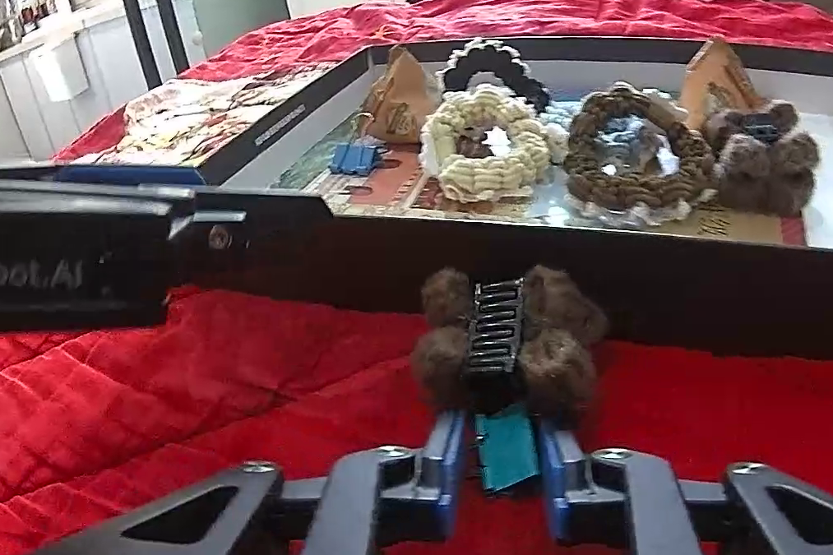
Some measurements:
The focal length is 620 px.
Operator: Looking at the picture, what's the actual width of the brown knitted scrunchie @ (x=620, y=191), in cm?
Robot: about 6.3 centimeters
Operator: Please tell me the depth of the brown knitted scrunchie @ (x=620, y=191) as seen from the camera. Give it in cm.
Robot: about 23.8 centimeters
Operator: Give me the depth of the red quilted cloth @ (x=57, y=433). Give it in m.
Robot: about 0.187 meters
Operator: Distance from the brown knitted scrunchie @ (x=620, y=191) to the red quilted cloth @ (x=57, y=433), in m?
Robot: about 0.245 meters
